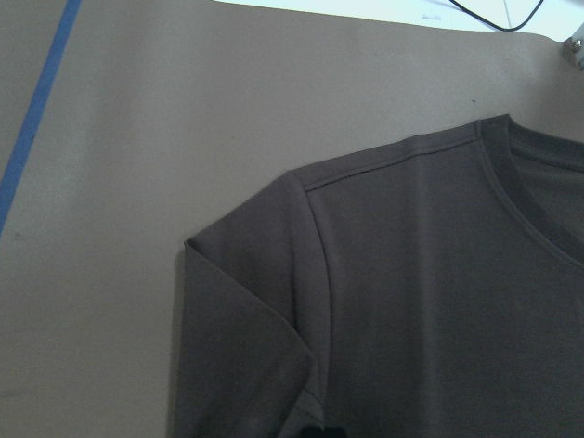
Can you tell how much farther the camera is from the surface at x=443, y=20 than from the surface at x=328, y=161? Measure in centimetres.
21.5
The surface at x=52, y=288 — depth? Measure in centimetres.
22.4
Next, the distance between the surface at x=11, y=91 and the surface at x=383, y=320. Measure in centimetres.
26.3
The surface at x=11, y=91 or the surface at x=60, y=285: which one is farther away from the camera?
surface at x=11, y=91
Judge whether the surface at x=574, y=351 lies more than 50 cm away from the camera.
nope
